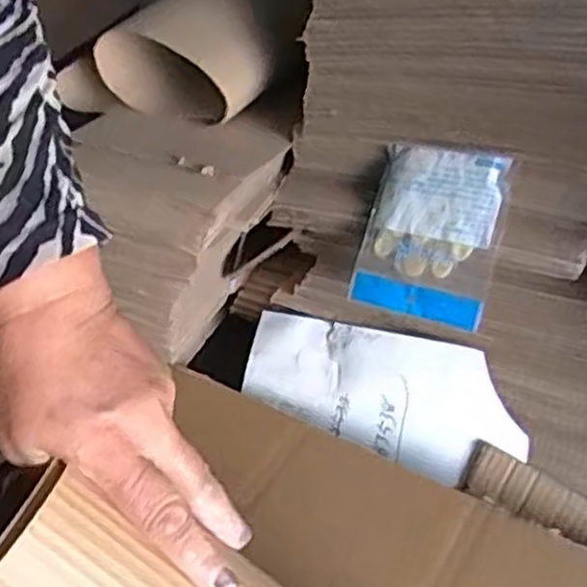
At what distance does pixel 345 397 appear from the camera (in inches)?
33.80

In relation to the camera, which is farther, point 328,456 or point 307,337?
point 307,337

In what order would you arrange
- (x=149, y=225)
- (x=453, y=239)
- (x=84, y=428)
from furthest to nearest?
(x=149, y=225) → (x=453, y=239) → (x=84, y=428)

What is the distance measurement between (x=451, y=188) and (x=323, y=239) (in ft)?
0.569

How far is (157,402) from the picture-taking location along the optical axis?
34.0 cm

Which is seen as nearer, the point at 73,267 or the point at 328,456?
the point at 73,267

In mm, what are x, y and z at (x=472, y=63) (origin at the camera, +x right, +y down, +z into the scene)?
(169, -222, 741)

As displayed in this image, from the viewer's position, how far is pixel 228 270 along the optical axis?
954 millimetres

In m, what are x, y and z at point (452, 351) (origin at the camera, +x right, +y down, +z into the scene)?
(0.163, 0.059, 0.816)

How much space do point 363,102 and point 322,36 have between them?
0.268 feet

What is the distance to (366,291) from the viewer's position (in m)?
0.817

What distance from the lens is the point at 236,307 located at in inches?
38.17

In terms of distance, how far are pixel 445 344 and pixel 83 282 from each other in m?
0.543

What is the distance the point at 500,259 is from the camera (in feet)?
2.516

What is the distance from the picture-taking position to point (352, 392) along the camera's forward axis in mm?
855

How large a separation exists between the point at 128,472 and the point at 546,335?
561mm

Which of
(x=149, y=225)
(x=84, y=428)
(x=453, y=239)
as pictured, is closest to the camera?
(x=84, y=428)

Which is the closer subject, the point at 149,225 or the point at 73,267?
the point at 73,267

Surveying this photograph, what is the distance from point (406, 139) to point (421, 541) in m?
0.393

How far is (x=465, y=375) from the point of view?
2.657ft

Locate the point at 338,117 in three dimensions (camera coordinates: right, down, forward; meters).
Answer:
(0.045, -0.191, 0.818)

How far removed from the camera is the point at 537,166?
0.742m

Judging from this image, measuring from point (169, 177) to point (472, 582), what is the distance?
0.512 meters
